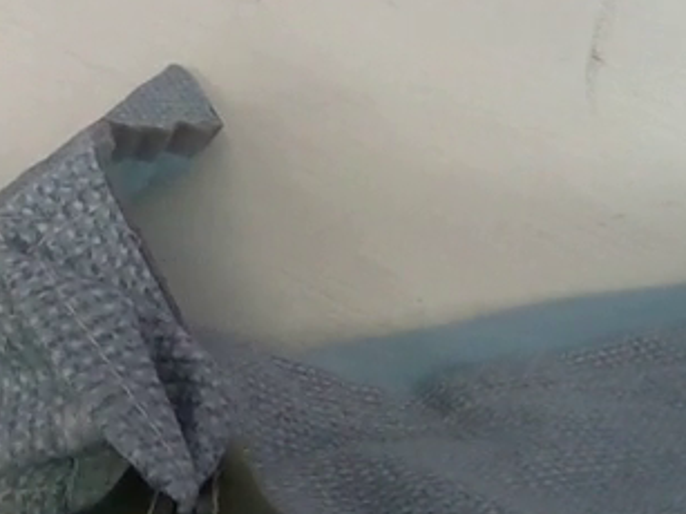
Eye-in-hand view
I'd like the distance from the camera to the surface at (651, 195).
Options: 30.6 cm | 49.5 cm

30.6 cm

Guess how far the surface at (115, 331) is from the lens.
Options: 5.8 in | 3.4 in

5.8 in

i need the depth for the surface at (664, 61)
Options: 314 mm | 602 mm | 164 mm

314 mm

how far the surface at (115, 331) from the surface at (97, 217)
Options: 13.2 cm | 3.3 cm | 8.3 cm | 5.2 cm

3.3 cm

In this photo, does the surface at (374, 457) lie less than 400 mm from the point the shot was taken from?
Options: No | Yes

Yes

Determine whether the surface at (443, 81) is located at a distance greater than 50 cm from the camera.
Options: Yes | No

No

